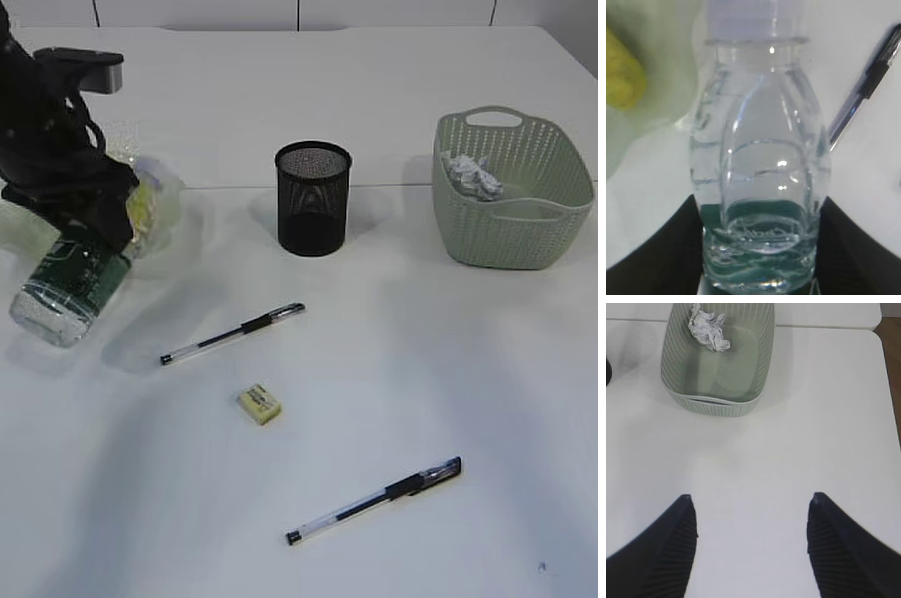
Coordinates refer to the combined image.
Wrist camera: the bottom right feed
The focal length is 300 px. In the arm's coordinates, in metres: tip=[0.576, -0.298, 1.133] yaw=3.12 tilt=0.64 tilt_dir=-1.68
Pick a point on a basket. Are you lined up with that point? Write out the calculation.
Basket: at (718, 377)
Spot straight below the gripper: (731, 502)
Offset right in the picture: about -0.022 m
Offset up in the picture: about 0.213 m
Picture right, in the arm's axes = (cos(yaw), sin(yaw)) = (cos(3.12), sin(3.12)) = (-1.000, 0.022)
Picture up, in the arm's axes = (-sin(yaw), cos(yaw)) = (-0.022, -1.000)
Move = offset right * picture right + offset up * picture up = -0.022 * (-1.000, 0.022) + 0.213 * (-0.022, -1.000) = (0.017, -0.213) m
New position = tip + move = (0.576, -0.298) + (0.017, -0.213) = (0.593, -0.511) m
Length of the move = sqrt(0.017^2 + (-0.213)^2) = 0.214 m
Lined up (within 0.02 m)? 0.214 >= 0.02, so no
